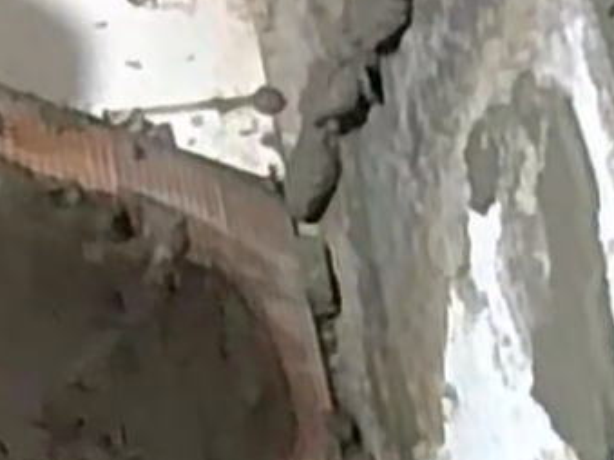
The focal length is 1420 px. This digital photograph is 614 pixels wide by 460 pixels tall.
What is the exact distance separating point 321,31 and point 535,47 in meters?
0.288

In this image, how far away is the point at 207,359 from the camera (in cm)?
60.3

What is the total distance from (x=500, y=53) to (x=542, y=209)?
0.054m

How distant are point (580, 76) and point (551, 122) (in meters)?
0.024

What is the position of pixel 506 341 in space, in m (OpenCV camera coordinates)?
(0.062, 0.036, 0.468)

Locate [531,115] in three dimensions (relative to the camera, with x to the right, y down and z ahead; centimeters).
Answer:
(6.3, -3.2, 42.8)

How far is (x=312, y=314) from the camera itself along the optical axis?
0.703 meters

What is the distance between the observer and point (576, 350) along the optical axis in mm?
403

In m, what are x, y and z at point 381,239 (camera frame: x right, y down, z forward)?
(0.031, 0.005, 0.624)

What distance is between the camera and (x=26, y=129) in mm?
565

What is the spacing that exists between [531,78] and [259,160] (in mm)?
325

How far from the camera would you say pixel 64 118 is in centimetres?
59.1

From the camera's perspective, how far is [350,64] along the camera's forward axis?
59.3cm

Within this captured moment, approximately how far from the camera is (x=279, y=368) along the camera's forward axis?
2.131ft

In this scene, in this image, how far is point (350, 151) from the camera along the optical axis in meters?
0.663

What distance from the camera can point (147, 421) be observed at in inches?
22.31
